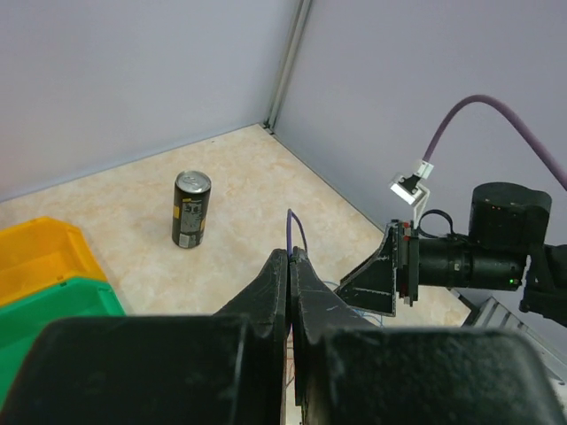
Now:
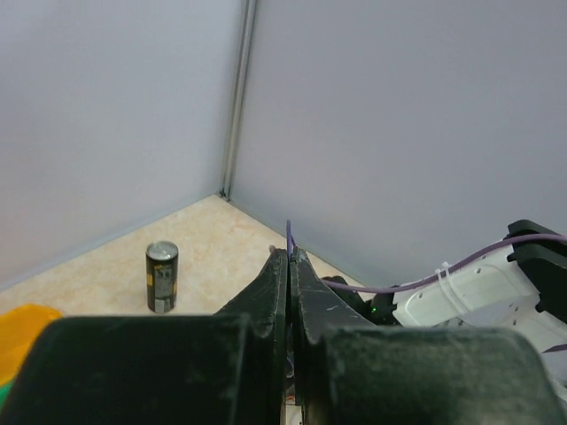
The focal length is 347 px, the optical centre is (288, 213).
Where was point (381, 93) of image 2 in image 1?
[488, 26]
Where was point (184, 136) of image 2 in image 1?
[234, 51]
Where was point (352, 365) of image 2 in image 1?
on the gripper
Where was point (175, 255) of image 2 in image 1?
[207, 189]
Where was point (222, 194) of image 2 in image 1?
[266, 125]
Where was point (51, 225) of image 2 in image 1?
[78, 133]
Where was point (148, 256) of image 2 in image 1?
[177, 186]
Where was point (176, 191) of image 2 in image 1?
[217, 115]
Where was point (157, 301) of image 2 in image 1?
[182, 236]
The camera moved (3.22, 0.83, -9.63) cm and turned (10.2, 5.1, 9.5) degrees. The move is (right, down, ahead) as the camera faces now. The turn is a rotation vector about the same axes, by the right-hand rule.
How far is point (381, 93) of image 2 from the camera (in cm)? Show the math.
Match in image 1: (488, 26)
Lens distortion: small
Without the rotation = (488, 26) rotated by (-10.2, -5.1, -9.5) degrees = (411, 81)
Disparity in x = 411 - 381 = 30 px
Pixels from centre = 411 - 288 = 123 px
Depth = (focal length * move right - pixels from centre * move ahead) / disparity = (347 * 3.22 - 123 * (-9.63)) / 30 = (1117.34 - (-1184.49)) / 30 = 2301.83 / 30 = 76.7 cm
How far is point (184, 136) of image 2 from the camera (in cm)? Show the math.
Match in image 1: (234, 51)
Lens distortion: small
Without the rotation = (234, 51) rotated by (-10.2, -5.1, -9.5) degrees = (186, 131)
Disparity in y = 131 - 136 = -5 px, too small to triangulate
Estimated depth: about 88.8 cm
